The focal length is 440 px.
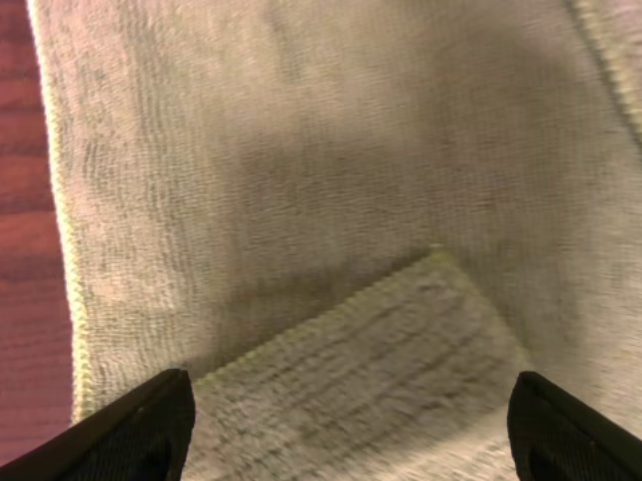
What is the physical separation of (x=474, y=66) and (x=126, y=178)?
9.9 centimetres

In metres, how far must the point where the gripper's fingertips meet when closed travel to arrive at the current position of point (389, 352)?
0.02

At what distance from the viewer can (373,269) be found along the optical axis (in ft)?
0.38

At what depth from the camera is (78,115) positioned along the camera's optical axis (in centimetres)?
12.6

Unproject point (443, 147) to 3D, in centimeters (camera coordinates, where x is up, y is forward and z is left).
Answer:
(2.5, 11.3, -3.3)

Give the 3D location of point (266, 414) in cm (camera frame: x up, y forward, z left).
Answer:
(-4.8, 11.9, 1.5)

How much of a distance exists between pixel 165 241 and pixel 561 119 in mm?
112

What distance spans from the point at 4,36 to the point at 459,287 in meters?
0.15

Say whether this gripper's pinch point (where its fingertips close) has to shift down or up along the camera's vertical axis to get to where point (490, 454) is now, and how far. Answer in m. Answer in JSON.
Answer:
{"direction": "down", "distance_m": 0.024}

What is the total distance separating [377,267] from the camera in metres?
0.12

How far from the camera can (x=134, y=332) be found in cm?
12.5

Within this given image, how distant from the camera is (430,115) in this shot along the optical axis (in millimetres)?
114

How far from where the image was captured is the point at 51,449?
63 mm

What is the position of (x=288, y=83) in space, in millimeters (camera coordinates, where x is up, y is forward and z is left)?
(43, 119, 9)

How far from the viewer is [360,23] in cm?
11.6

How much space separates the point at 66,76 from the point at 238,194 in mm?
60

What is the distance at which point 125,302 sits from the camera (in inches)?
4.91

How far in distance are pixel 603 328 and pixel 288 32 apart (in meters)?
0.12

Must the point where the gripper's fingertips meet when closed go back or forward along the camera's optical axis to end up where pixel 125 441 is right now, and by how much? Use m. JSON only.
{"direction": "back", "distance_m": 0.024}

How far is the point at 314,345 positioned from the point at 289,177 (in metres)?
0.05

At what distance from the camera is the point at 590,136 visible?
0.11 metres

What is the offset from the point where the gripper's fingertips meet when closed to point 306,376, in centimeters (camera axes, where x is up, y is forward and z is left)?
(-0.3, 2.2, 0.9)
